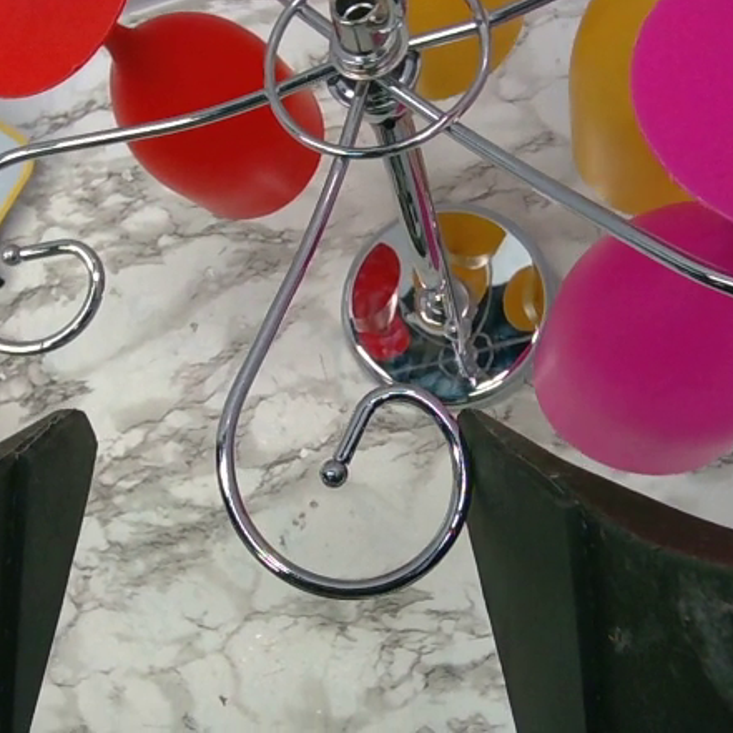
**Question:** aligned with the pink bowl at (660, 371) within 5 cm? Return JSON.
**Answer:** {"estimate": false}

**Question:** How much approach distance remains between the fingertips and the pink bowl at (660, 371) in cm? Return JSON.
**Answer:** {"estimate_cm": 3.2}

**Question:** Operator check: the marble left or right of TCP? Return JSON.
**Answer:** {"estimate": "left"}

